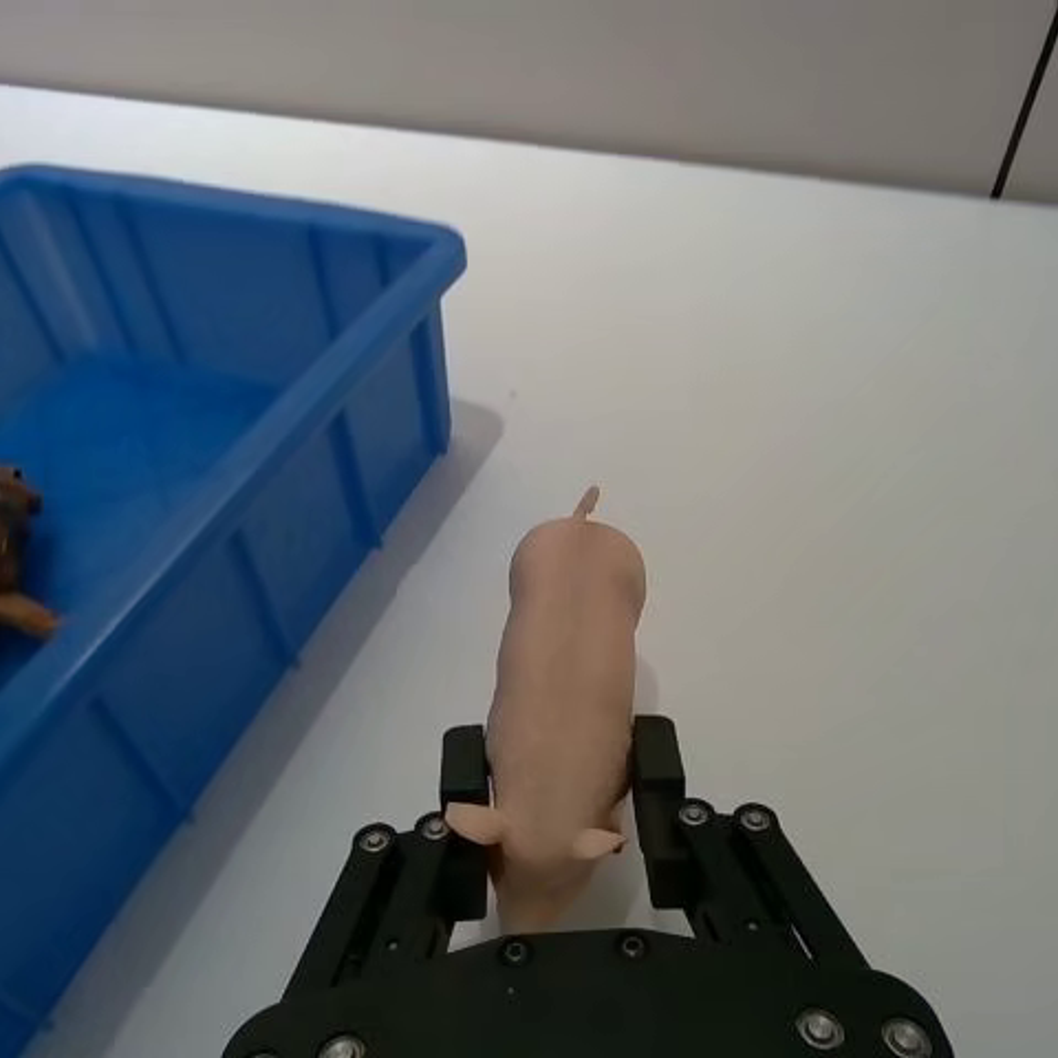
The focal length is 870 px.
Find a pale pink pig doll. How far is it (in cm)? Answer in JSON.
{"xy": [571, 638], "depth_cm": 17.2}
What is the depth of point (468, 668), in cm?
23.5
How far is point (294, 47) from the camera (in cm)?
49.0
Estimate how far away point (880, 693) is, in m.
0.23
